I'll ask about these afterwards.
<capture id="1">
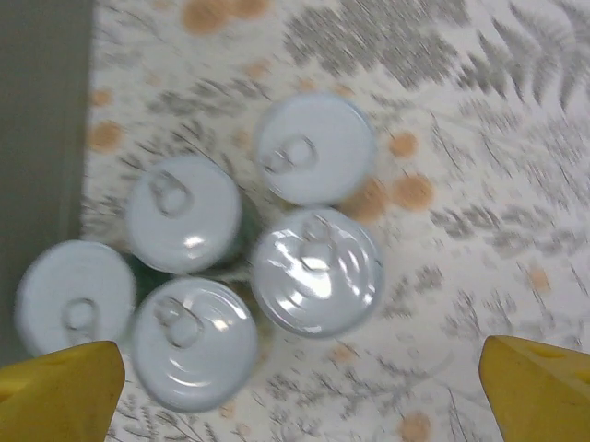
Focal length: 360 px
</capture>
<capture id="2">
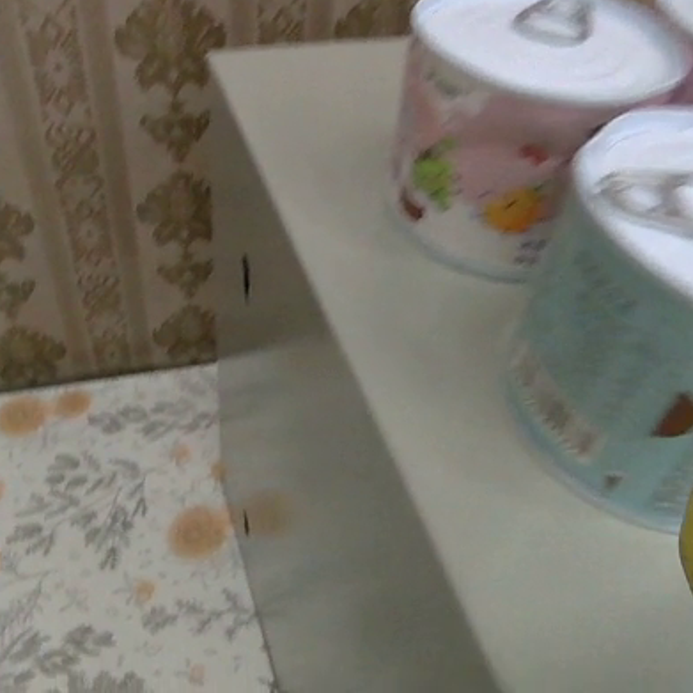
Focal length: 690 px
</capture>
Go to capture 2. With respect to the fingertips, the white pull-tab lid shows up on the right side of the frame.
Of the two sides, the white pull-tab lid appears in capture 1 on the left.
